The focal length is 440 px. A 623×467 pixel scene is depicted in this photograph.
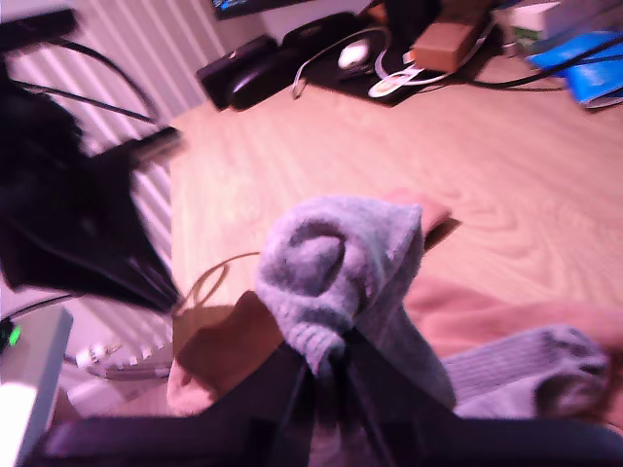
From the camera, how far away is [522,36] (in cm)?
48.4

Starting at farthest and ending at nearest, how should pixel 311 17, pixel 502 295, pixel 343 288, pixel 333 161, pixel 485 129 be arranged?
pixel 311 17 > pixel 333 161 > pixel 485 129 > pixel 502 295 > pixel 343 288

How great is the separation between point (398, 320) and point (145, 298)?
0.138 meters

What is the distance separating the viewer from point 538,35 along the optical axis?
0.456 metres

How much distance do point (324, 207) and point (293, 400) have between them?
0.052 metres

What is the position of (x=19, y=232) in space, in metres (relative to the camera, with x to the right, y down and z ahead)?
(-0.144, -0.002, 0.214)

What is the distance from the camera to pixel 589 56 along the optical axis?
0.410 meters

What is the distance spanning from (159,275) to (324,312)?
0.453ft

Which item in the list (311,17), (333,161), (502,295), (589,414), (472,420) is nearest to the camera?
(472,420)

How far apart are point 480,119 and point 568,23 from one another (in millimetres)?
131

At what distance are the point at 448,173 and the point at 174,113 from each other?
2.345 ft

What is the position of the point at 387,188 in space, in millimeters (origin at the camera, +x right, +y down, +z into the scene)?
(69, -47, 433)

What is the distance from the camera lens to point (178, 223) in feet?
1.825

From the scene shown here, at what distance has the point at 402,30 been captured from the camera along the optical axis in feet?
2.099

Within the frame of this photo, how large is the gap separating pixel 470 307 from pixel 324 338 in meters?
0.214

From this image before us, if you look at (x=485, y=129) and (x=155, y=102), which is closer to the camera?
(x=485, y=129)

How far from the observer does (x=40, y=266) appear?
21.8cm

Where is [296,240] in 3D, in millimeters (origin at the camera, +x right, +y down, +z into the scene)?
(-6, 1, 115)

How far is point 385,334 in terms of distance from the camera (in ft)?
0.432

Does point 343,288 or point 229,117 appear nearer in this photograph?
point 343,288

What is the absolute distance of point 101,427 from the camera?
0.182 feet

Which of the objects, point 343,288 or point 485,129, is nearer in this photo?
point 343,288

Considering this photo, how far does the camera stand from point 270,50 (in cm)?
80.4
